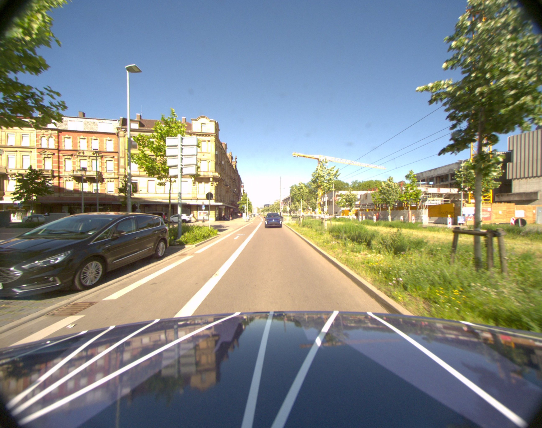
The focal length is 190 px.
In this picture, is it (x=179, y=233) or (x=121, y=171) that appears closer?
(x=179, y=233)

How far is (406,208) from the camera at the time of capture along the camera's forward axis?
119 feet

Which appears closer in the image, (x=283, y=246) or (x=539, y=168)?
(x=283, y=246)

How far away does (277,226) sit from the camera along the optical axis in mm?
21592

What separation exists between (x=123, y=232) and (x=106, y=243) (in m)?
2.30

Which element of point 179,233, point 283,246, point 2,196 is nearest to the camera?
point 283,246

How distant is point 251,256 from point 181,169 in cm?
659

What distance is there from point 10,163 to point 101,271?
48032 millimetres

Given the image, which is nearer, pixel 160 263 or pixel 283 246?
pixel 160 263

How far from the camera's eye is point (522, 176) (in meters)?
37.9

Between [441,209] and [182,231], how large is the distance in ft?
118

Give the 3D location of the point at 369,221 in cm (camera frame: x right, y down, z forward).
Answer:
(1227, 70, 2397)

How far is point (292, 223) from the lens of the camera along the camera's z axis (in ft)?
71.9

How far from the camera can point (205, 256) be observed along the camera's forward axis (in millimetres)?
7747

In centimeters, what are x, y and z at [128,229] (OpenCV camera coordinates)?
(-416, 40, 552)

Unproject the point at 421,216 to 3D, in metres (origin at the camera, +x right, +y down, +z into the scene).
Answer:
(23.39, 0.12, 29.86)

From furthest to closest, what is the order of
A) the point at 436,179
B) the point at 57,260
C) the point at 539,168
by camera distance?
the point at 436,179 > the point at 539,168 > the point at 57,260

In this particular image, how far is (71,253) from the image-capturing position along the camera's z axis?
387 cm

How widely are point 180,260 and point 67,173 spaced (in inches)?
1597

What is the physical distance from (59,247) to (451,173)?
76273 millimetres

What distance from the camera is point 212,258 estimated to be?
7.42 metres

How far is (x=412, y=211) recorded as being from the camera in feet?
103

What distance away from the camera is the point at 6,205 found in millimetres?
30812
